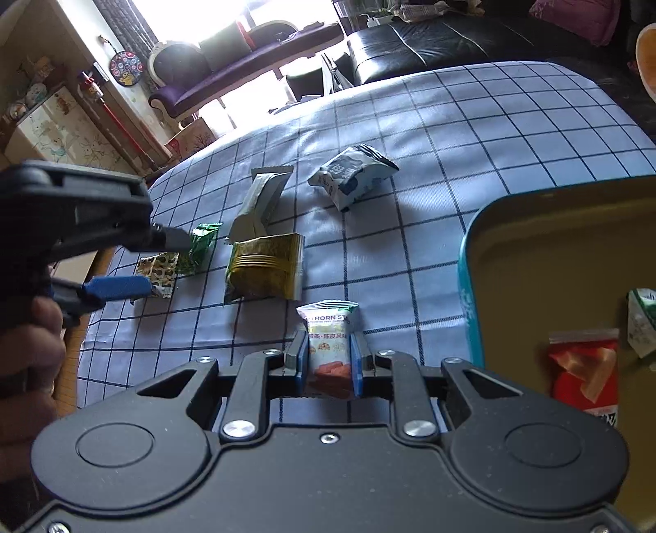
What is the distance between the camera and the point at (301, 67)?
Answer:
150.9 cm
the camera and the teal-rimmed tray at (468, 287) more than 7 cm apart?
Answer:
yes
In this photo, does the point at (458, 18) lie less than 50 cm from the point the shot was taken from?
Answer:
no
What is the distance between the camera and the red packet at (584, 369)?
Answer:
10.1 cm
The teal-rimmed tray at (468, 287) is how far from the red packet at (584, 369)?
Answer:
7.5 cm
Depth of the point at (247, 30) from the viewer?
Answer:
194.8 cm
nearer the camera? the point at (354, 51) or the point at (547, 260)
Answer:
the point at (547, 260)
